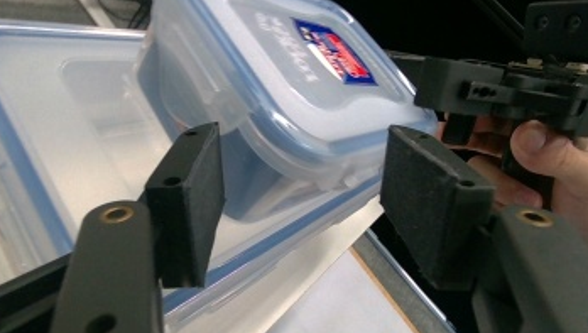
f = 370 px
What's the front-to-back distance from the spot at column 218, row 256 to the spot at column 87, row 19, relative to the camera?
Roughly 1357 mm.

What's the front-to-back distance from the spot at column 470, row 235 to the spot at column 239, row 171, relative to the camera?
Roughly 58 mm.

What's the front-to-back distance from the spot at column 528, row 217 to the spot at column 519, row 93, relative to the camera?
Roughly 103 mm.

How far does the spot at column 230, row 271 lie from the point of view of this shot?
Roughly 137 mm.

